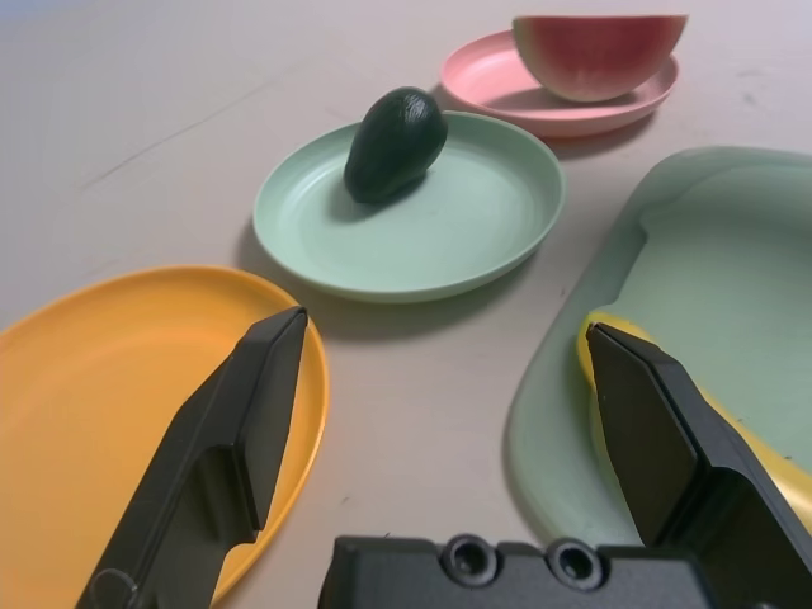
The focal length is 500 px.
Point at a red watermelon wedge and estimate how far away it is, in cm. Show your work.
Position in the image: (596, 53)
Edge pixels: (520, 59), (666, 59)
Size in pixels = 666 - 520 = 146 px
Actual size ≈ 11.3 cm
Distance = focal length * actual size / size in pixels = 500 * 11.3 / 146 = 38.7 cm
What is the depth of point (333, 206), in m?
0.347
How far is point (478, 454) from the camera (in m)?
0.218
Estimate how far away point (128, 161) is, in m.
0.448
